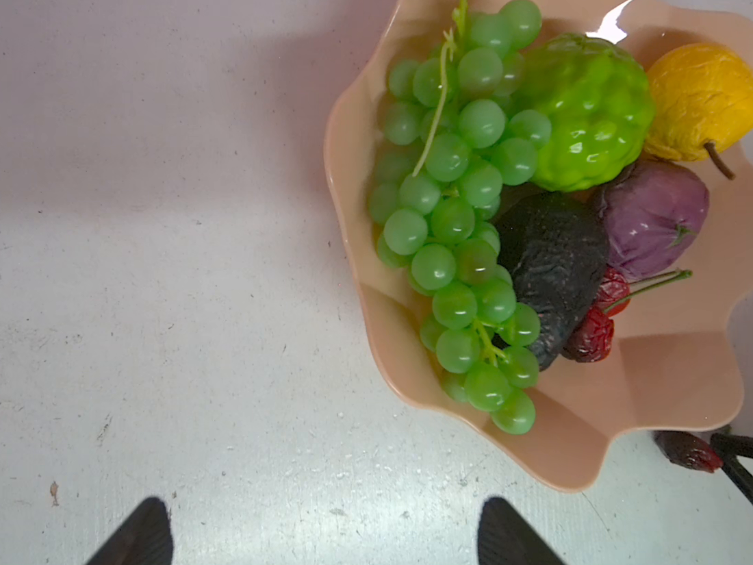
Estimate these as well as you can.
fruit bowl in frame ... Y
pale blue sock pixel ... Pale blue sock not found
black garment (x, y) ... Can't see any black garment
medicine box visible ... N
